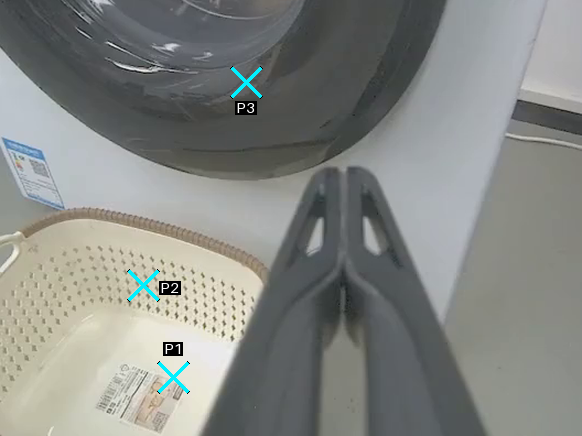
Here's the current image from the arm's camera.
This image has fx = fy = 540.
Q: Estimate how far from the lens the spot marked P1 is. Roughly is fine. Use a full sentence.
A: The camera sees the spot marked P1 at a depth of 634 millimetres.
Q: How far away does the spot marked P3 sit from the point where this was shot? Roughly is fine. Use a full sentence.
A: The depth of the spot marked P3 is 442 millimetres.
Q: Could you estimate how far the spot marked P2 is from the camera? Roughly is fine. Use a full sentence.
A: From where the picture was taken, the spot marked P2 is about 657 millimetres away.
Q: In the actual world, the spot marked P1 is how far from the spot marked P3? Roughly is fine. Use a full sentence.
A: The Euclidean distance from the spot marked P1 to the spot marked P3 measures 359 millimetres.
